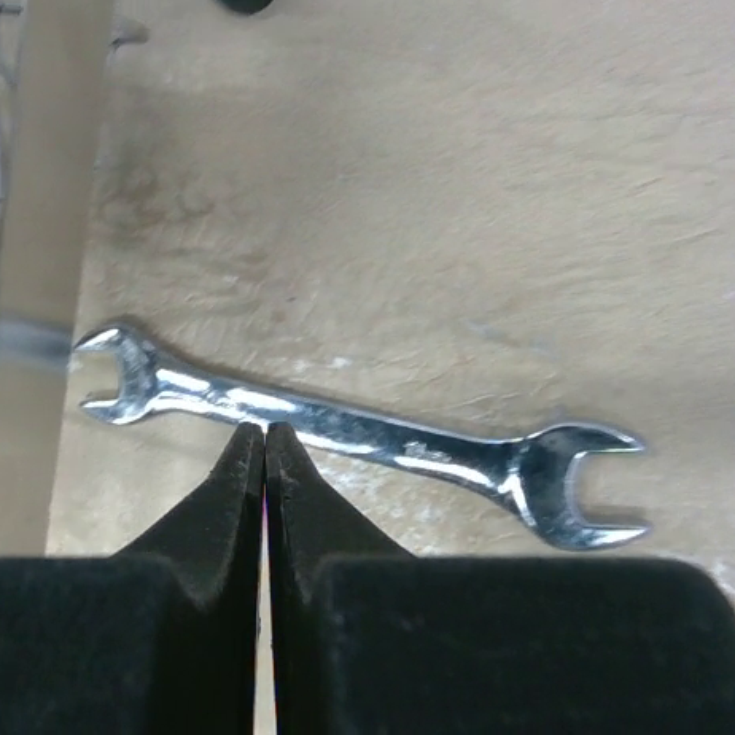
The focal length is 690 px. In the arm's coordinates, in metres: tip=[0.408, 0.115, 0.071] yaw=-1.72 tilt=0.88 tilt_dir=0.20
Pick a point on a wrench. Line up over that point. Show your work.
Wrench: pixel (519, 471)
Where the gripper would land: (341, 401)
Error right in the picture ≈ 0.049 m
Error up in the picture ≈ -0.016 m
Picture right, in the arm's axes = (cos(yaw), sin(yaw)) = (cos(-1.72), sin(-1.72)) = (-0.149, -0.989)
Picture up, in the arm's axes = (-sin(yaw), cos(yaw)) = (0.989, -0.149)
Move = error right * picture right + error up * picture up = 0.049 * (-0.149, -0.989) + (-0.016) * (0.989, -0.149) = (-0.023, -0.046) m
New position = tip + move = (0.408, 0.115) + (-0.023, -0.046) = (0.385, 0.069) m
Distance to move = sqrt((-0.023)^2 + (-0.046)^2) = 0.051 m
Already lined up (within 0.02 m)? 0.051 >= 0.02, so no
